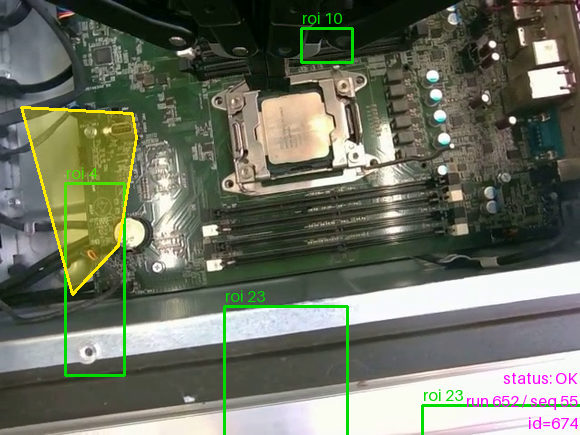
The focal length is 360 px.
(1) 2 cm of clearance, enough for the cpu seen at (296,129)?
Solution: No.
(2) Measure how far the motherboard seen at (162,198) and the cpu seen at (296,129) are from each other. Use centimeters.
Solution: 9.9 cm.
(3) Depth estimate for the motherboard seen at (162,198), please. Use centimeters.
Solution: 23.7 cm.
